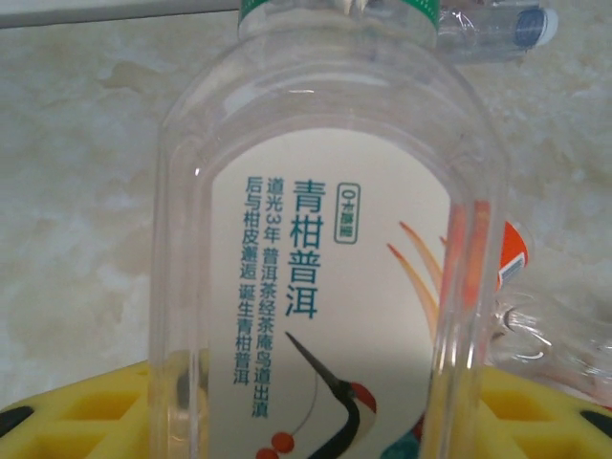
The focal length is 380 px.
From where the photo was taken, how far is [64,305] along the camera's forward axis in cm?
25.0

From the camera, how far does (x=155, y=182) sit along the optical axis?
0.279 m

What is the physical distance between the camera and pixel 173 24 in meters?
0.318

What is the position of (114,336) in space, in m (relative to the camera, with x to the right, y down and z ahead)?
(-0.124, 0.069, 0.250)

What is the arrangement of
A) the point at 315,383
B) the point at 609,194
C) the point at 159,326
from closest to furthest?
the point at 315,383, the point at 159,326, the point at 609,194

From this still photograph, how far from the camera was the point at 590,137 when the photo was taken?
36.6 cm

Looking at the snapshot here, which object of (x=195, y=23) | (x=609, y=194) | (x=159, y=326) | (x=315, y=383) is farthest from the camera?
(x=609, y=194)

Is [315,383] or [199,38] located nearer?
[315,383]

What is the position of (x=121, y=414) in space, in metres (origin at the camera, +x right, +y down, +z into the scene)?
(-0.030, 0.031, 0.063)

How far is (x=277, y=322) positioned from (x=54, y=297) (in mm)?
247

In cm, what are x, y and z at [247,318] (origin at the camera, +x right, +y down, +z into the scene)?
(-0.9, 1.5, 6.4)

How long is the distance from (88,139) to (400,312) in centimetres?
29.2

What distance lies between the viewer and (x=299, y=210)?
0.210ft

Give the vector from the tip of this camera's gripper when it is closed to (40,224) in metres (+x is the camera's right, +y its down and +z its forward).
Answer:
(-0.182, -0.040, 0.166)

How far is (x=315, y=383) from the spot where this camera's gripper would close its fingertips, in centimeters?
3.2

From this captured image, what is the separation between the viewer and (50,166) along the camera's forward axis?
27.1 cm

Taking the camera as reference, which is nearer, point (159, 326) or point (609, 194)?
point (159, 326)

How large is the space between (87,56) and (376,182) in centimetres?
32.4

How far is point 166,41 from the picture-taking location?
313 mm

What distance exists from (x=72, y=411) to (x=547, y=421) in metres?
0.081

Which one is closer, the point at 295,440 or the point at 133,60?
the point at 295,440

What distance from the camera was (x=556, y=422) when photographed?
0.060 m

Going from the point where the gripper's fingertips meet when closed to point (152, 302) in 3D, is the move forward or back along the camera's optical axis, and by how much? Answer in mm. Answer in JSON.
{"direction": "forward", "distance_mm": 154}

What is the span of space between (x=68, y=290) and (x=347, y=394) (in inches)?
9.89

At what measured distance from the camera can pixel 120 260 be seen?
0.863ft

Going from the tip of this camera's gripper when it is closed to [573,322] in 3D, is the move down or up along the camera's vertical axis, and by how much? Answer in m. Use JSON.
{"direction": "down", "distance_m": 0.041}
